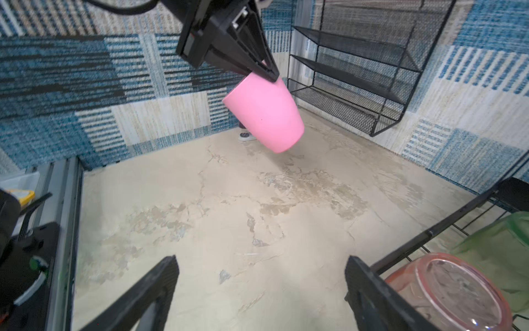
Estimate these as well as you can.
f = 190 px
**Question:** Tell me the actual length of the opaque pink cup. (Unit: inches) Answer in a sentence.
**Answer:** It comes to about 4 inches.

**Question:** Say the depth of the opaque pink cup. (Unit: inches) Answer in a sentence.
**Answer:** The opaque pink cup sits about 8 inches away.

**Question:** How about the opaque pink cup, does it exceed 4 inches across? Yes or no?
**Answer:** no

